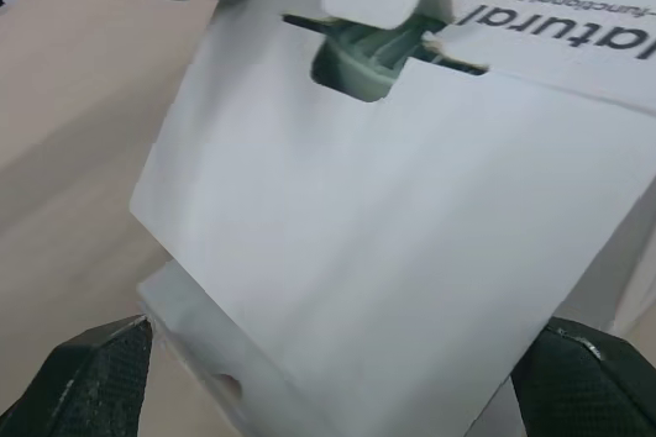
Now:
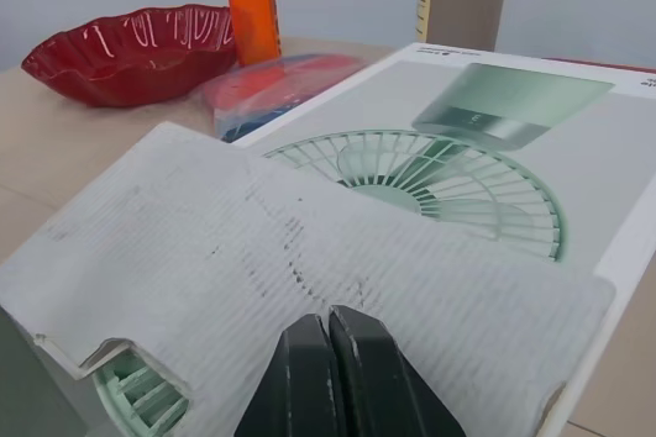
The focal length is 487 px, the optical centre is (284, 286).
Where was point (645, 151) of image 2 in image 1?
out of view
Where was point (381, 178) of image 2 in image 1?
out of view
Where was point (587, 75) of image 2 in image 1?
out of view
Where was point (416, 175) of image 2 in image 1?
out of view
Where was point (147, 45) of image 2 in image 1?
out of view
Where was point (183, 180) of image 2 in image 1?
out of view
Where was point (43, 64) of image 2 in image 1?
out of view
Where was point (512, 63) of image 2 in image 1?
out of view
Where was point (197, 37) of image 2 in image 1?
out of view
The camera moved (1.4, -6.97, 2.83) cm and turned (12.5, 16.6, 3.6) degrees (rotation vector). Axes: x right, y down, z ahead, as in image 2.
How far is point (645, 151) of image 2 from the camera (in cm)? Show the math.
Match in image 1: out of view, so can't triangulate
Depth by eye ≈ 16.0 cm
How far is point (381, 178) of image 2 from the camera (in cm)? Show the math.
Match in image 1: out of view, so can't triangulate
Depth by eye ≈ 17.1 cm
